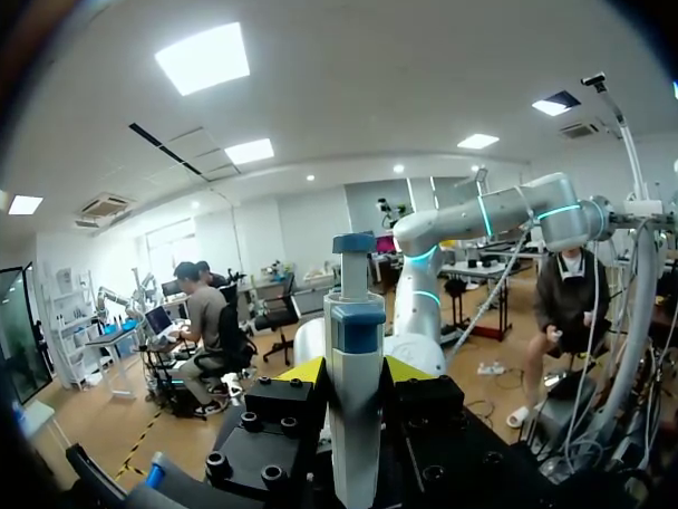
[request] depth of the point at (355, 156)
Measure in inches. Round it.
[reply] Around 150 inches.
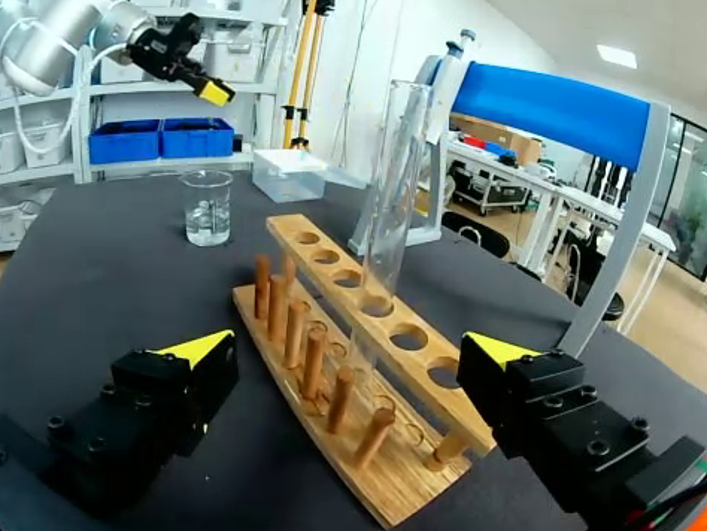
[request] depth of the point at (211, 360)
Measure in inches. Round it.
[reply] Around 3 inches.
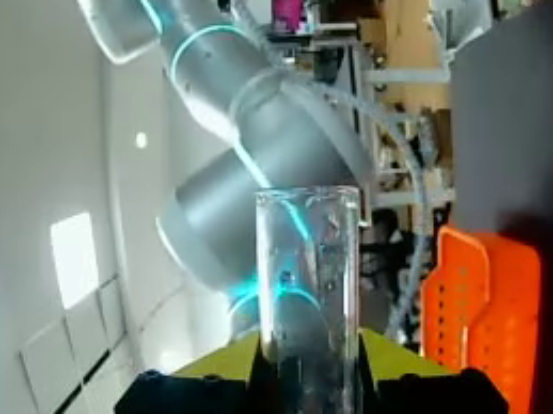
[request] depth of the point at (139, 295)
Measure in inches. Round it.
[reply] Around 162 inches.
